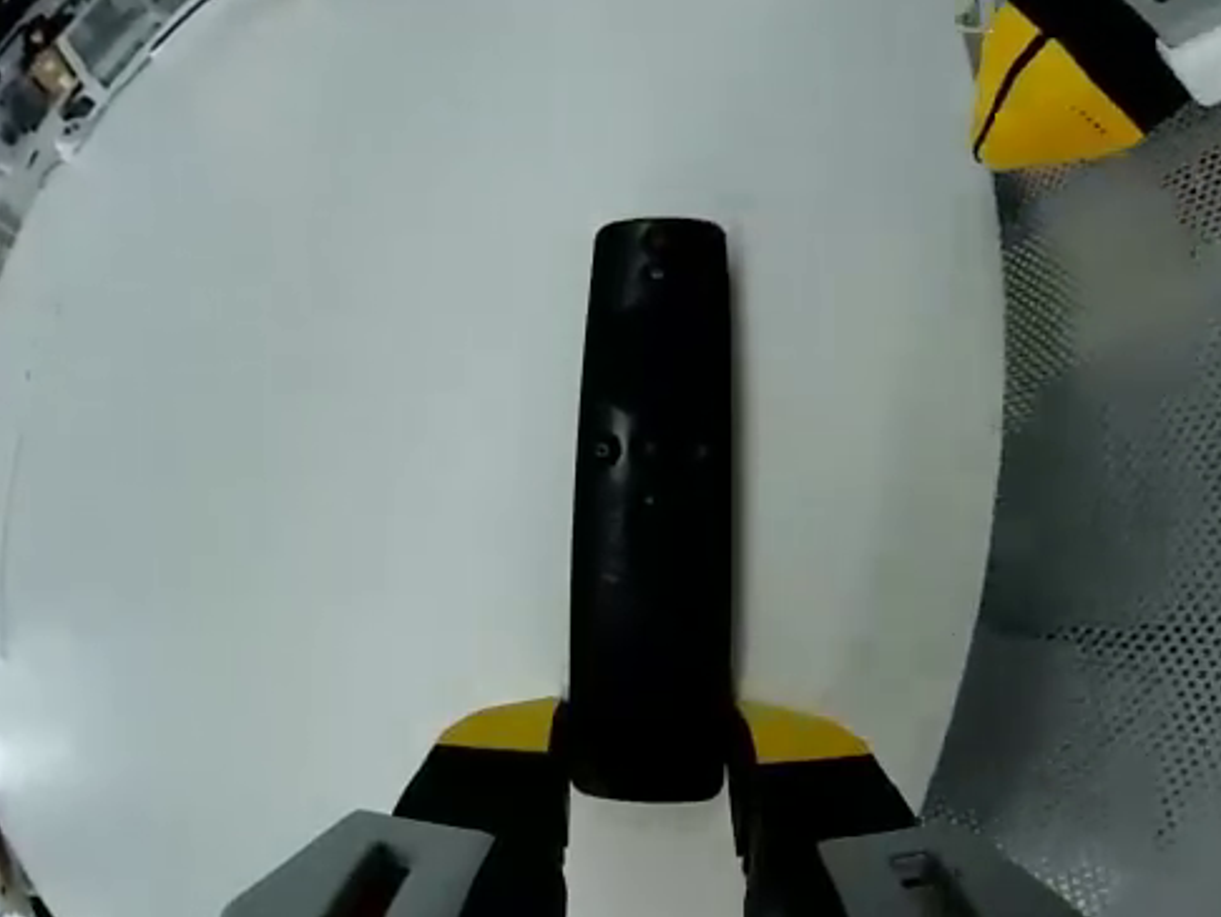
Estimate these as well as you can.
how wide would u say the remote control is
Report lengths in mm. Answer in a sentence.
A grasp on the remote control requires a jaw opening of about 34 millimetres.
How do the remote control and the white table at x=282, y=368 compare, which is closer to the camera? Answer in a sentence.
Of the white table and the remote control, the one nearer the lens is the remote control.
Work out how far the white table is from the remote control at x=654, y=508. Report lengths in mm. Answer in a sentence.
The distance of the white table from the remote control is about 142 millimetres.
